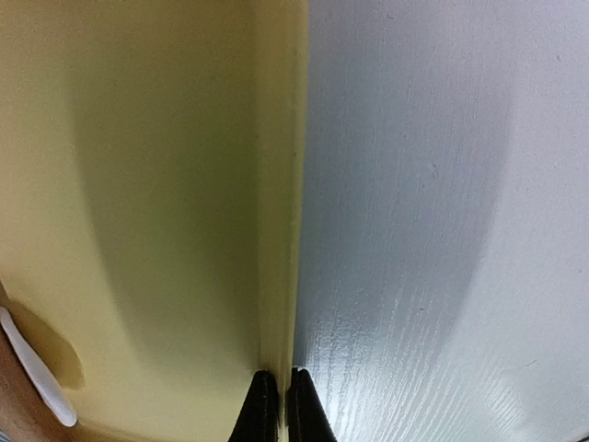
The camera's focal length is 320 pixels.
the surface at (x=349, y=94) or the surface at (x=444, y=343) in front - the surface at (x=349, y=94)
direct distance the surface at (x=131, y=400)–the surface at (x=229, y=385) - 0.05 m
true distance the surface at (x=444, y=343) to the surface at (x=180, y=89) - 0.10 m
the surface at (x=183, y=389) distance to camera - 0.10 m
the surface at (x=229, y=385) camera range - 0.10 m
